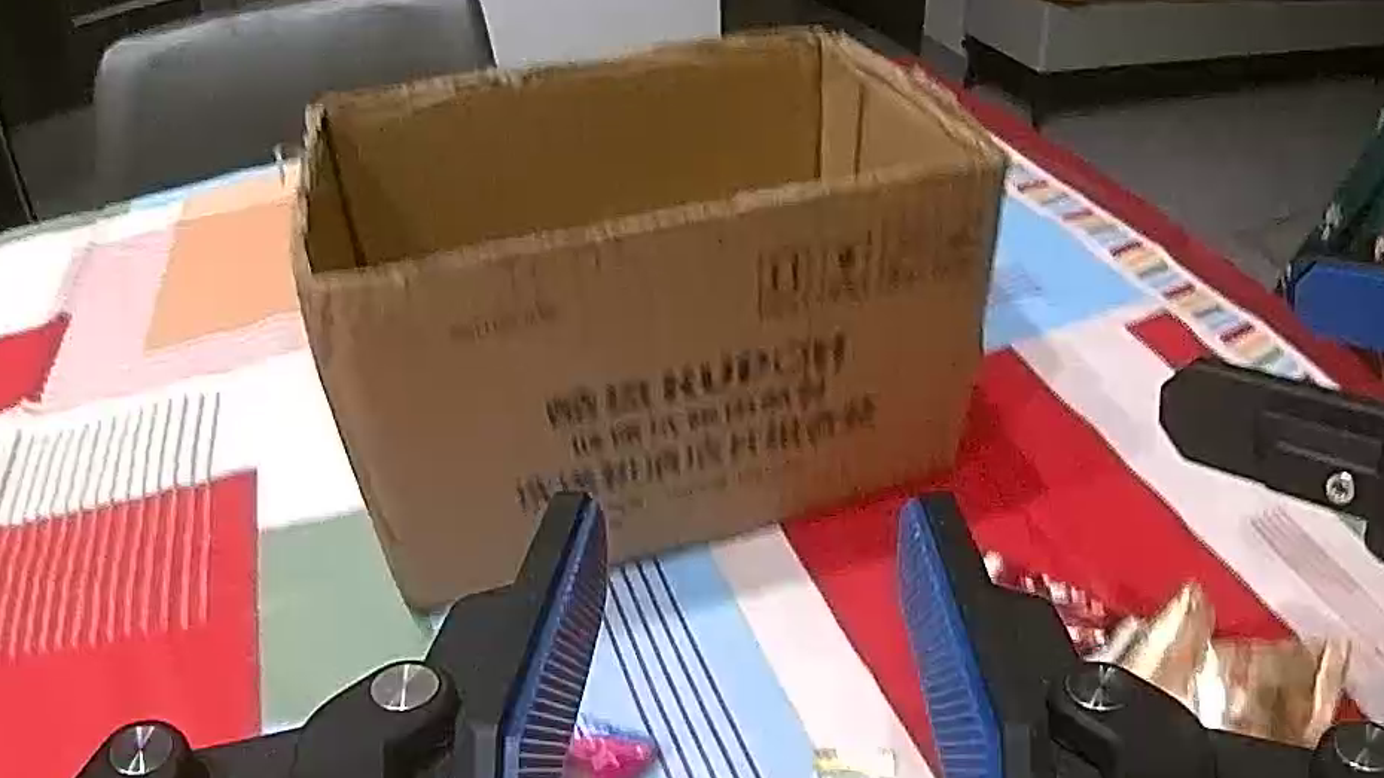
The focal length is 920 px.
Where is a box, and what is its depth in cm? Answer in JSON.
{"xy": [686, 283], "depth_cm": 27.3}
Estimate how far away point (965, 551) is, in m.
0.10
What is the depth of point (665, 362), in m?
0.29
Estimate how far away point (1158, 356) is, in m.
0.45
